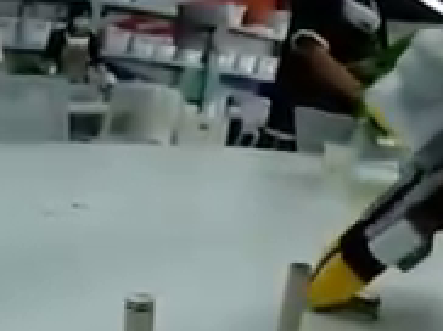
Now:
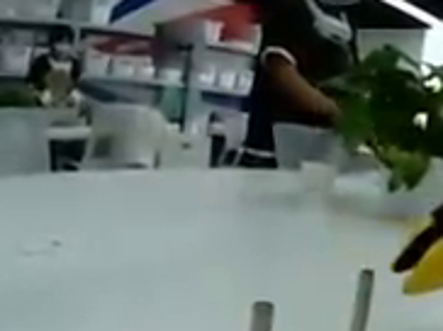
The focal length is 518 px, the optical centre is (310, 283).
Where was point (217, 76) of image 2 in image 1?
[237, 60]
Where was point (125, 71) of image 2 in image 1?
[144, 50]
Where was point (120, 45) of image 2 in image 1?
[141, 23]
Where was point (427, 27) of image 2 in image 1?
out of view
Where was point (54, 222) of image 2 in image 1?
[75, 188]
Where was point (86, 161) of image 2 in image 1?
[103, 136]
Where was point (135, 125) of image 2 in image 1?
[152, 103]
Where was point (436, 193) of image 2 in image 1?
out of view
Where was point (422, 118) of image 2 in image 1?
out of view
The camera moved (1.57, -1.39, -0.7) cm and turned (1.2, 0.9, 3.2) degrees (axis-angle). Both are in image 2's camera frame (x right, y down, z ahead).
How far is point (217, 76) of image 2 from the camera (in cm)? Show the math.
Same point in image 1: (237, 60)
Lens distortion: too large to triangulate
Estimated depth ~ 462.0 cm
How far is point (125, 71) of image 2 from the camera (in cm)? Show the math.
Same point in image 1: (144, 50)
Lens distortion: too large to triangulate
Estimated depth ~ 411.8 cm
